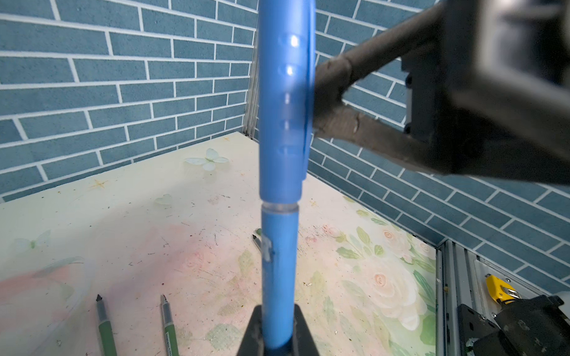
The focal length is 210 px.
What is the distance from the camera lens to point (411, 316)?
1.221 ft

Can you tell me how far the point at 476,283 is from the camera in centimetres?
47.9

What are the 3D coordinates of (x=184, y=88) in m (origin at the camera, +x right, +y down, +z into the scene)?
(-0.250, -0.205, 0.517)

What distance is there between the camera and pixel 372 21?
20.27 inches

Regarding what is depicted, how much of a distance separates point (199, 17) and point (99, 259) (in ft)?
1.607

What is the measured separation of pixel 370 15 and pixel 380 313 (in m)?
0.596

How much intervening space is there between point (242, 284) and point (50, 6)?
0.473 m

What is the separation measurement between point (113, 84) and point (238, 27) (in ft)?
1.117

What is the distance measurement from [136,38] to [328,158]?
54.3cm

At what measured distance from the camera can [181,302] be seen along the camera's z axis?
28.7 centimetres

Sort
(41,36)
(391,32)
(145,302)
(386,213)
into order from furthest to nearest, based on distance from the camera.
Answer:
1. (386,213)
2. (41,36)
3. (145,302)
4. (391,32)

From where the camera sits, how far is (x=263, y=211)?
0.197 ft

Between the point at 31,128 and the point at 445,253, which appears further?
the point at 445,253

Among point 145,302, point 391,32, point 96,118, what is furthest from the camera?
point 96,118

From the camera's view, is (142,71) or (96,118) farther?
(142,71)

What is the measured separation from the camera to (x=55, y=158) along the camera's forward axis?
0.364 metres

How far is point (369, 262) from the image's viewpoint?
442 millimetres

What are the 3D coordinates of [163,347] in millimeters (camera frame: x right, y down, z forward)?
(-152, 198, 243)

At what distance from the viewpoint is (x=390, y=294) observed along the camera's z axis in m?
0.395

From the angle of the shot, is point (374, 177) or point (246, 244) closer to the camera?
point (246, 244)

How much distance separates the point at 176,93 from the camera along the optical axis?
503 mm

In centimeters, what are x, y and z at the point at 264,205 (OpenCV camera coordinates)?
(-0.6, 0.8, 6.0)

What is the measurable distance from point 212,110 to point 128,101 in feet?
0.748
